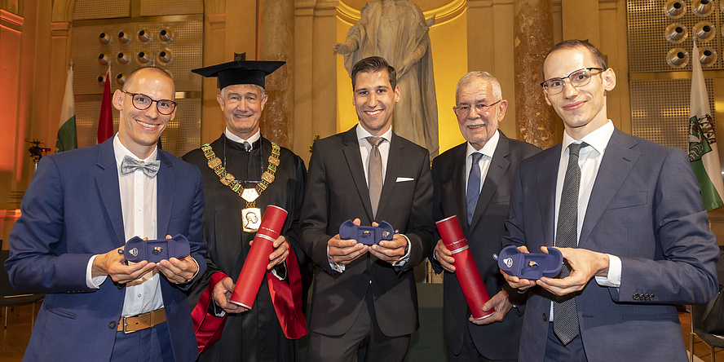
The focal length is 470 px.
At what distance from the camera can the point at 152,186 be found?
2131 millimetres

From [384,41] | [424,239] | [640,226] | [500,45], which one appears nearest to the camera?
[640,226]

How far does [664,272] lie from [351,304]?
4.25ft

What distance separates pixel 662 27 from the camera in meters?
8.32

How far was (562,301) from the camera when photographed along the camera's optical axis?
5.67 feet

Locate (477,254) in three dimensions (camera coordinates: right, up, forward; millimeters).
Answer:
(598, -382, 2441)

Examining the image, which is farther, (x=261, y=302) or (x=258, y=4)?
(x=258, y=4)

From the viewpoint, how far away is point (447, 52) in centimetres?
928

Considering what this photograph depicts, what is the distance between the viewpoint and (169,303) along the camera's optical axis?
80.5 inches

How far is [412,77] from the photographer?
610cm

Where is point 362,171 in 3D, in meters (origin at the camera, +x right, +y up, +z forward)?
(0.00, 0.05, 2.41)

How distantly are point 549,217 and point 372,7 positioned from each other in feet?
17.1

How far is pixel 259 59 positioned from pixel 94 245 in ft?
22.5

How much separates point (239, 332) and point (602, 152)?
2036mm

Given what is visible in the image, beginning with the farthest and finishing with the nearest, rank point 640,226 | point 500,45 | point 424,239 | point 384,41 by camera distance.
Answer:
point 500,45 → point 384,41 → point 424,239 → point 640,226

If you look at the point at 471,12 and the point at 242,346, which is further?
the point at 471,12

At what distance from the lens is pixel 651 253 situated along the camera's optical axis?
1.66m

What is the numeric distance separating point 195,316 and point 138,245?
0.98 m

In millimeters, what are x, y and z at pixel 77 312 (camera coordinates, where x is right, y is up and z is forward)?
(-1124, -521, 1863)

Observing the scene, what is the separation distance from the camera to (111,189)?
78.4 inches

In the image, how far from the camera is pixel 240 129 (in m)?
2.91

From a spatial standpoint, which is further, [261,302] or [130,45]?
[130,45]

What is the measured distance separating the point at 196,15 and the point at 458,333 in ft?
29.7
